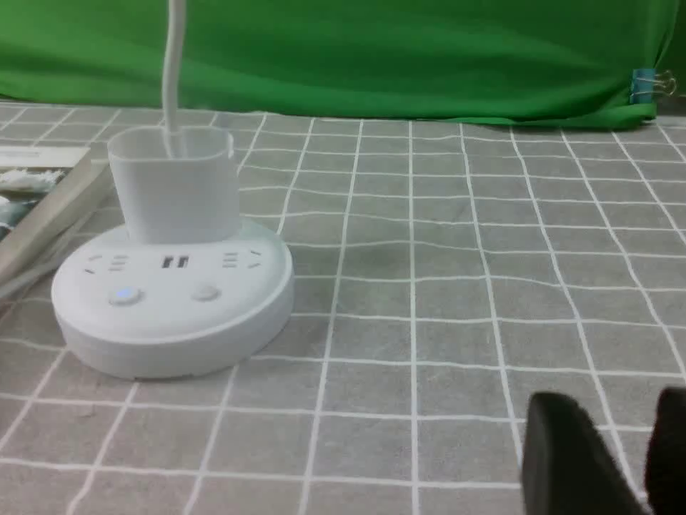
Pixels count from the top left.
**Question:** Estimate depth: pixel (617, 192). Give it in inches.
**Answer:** Approx. 21 inches.

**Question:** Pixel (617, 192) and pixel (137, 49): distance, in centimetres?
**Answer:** Approx. 47 centimetres.

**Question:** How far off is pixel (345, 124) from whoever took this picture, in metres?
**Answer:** Approx. 0.65 metres.

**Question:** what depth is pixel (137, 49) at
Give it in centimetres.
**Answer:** Approx. 66 centimetres.

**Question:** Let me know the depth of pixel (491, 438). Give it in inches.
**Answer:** Approx. 12 inches.

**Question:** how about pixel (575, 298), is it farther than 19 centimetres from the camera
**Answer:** Yes.

